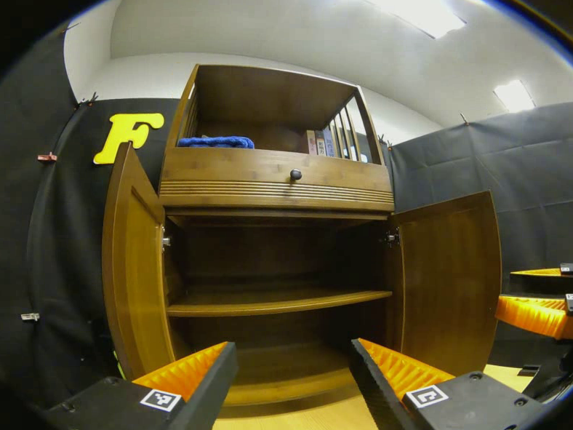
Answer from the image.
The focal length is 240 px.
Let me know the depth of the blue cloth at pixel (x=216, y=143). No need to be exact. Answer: Approximately 54 cm
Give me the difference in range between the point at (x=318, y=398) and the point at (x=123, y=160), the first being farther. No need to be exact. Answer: Approximately 25 cm
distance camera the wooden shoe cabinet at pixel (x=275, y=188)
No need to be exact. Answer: Approximately 50 cm
